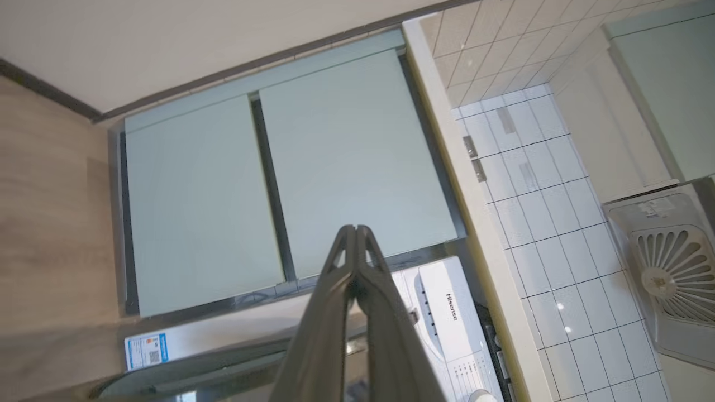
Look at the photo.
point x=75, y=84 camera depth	27in
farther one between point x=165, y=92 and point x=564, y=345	Point x=564, y=345
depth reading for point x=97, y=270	26in
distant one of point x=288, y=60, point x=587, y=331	Point x=587, y=331
